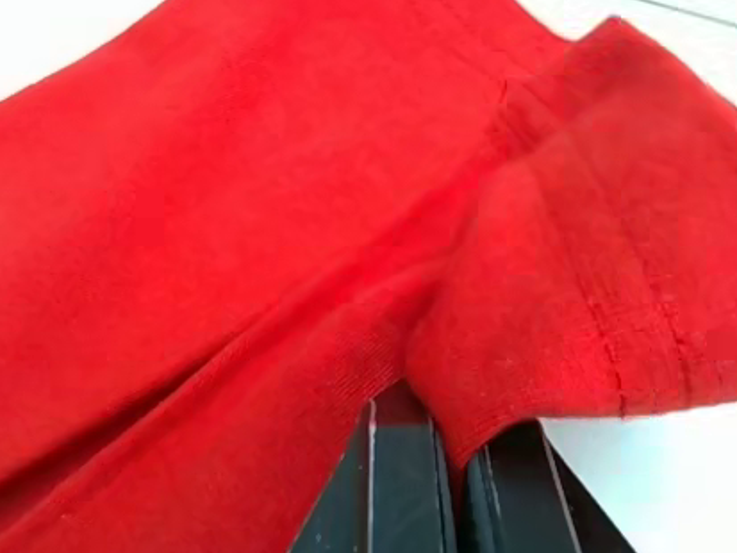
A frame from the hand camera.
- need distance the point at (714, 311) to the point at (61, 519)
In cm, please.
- 9 cm
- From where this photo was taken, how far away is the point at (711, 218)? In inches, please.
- 3 in
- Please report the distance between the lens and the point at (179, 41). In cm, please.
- 15 cm
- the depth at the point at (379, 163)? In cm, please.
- 13 cm
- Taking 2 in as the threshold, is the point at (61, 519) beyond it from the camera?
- yes
